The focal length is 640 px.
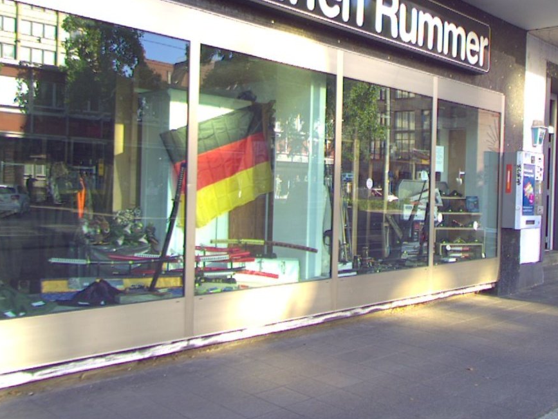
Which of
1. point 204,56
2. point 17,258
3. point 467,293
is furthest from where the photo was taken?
point 467,293

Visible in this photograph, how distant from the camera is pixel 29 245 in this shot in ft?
18.8

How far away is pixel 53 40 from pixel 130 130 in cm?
450

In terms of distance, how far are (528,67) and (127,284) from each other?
6870 mm

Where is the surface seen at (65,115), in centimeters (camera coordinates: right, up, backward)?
(-294, 124, -881)

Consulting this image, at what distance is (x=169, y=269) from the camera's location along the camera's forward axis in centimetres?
551

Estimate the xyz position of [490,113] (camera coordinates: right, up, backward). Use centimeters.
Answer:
(296, 129, -887)

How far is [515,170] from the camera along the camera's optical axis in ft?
27.9

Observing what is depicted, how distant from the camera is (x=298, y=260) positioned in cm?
625

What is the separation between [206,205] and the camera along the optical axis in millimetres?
6156

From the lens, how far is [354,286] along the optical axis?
21.2 ft

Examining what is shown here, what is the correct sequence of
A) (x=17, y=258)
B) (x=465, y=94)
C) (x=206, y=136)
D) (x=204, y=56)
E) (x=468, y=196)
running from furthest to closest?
(x=468, y=196)
(x=465, y=94)
(x=206, y=136)
(x=17, y=258)
(x=204, y=56)

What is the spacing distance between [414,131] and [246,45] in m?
5.36

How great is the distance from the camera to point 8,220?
5.57 m

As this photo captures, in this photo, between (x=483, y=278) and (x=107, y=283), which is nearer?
(x=107, y=283)

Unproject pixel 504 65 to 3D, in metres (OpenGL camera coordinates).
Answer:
(3.05, 1.87, -8.54)

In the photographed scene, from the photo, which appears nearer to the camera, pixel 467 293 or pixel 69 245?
pixel 69 245

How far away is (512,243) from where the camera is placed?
8.89 metres

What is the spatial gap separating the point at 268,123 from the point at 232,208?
3.14 ft

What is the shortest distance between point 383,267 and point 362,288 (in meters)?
0.77

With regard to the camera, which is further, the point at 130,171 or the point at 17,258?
the point at 130,171

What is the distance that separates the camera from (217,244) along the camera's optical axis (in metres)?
6.37

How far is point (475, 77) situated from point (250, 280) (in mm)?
4110
